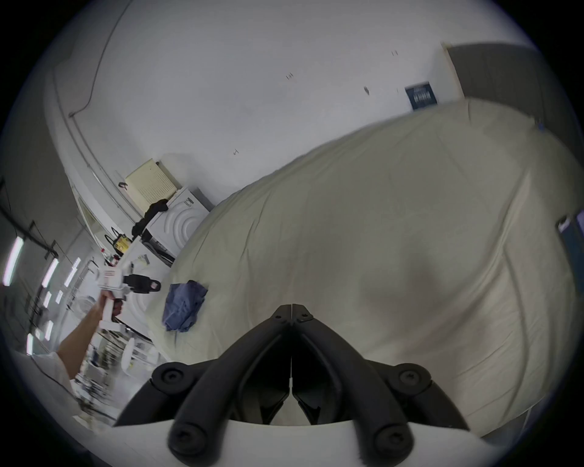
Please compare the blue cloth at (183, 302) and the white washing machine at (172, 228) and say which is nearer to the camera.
The blue cloth
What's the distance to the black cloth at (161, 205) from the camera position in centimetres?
~111.8 cm
